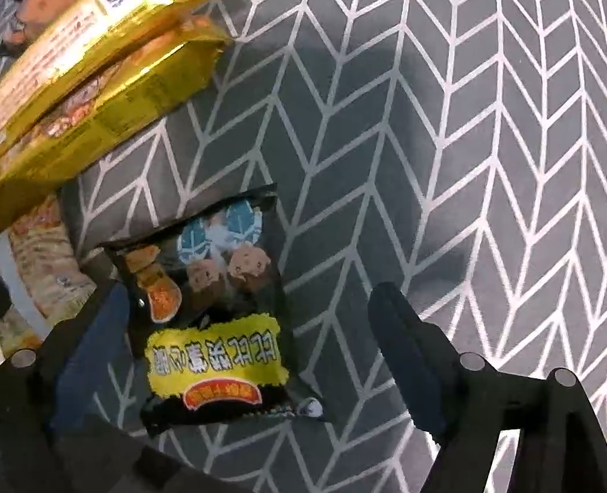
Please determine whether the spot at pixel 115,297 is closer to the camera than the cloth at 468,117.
Yep.

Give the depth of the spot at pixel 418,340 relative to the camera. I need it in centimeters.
8.7 cm.

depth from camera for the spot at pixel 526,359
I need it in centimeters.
14.3 cm.

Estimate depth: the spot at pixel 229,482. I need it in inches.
6.3 in.

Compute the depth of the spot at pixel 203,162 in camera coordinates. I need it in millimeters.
169 mm.

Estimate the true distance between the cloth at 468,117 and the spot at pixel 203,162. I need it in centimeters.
13.1 cm.

